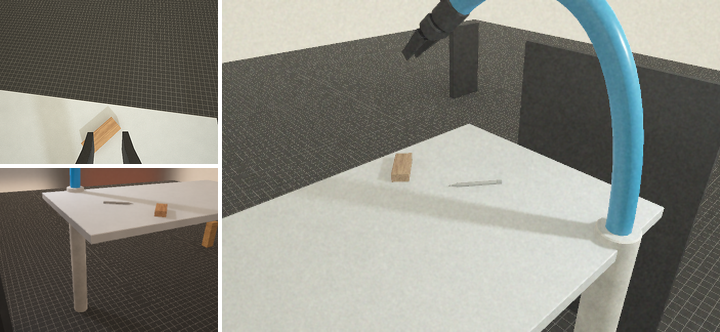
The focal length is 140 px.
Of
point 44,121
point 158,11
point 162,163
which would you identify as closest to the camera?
point 162,163

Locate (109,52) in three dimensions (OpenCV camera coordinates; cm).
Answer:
(0.6, -31.5, 146.1)

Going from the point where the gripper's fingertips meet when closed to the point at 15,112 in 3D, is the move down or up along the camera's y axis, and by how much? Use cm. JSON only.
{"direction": "down", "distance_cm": 4.2}

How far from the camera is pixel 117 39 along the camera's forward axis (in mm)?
1528

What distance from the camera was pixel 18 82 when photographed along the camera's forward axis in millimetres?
1364

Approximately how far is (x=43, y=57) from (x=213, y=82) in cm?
173.1

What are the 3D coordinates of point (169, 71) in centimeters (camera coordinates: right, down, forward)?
(59.8, -10.3, 133.8)

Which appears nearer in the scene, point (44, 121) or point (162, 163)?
point (162, 163)

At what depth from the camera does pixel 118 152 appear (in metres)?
0.373

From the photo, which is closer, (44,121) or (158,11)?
(44,121)

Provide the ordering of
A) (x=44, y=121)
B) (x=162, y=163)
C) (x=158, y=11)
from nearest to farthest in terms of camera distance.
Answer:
(x=162, y=163), (x=44, y=121), (x=158, y=11)

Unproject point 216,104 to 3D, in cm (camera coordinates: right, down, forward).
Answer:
(94.4, 19.6, 118.8)

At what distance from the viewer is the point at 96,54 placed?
1.462 metres

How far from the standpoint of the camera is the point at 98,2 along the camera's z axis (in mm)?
1797

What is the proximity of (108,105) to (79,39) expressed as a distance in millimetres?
1306

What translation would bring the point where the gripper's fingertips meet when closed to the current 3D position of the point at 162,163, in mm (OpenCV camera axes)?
(143, 162, 237)

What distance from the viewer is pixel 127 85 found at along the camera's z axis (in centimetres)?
129.9

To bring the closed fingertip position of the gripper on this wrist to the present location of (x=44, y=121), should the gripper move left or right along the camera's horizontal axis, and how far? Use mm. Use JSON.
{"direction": "left", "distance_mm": 198}

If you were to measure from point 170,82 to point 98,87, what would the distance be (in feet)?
2.246

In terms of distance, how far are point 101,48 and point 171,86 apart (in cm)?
81.6

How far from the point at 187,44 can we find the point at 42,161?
1.622 metres

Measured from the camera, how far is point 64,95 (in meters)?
1.284

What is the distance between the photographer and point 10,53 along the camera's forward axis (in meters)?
1.521

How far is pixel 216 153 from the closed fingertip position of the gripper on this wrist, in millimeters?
401

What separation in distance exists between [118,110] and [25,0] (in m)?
2.241

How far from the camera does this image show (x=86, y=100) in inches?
49.43

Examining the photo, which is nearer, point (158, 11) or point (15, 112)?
point (15, 112)
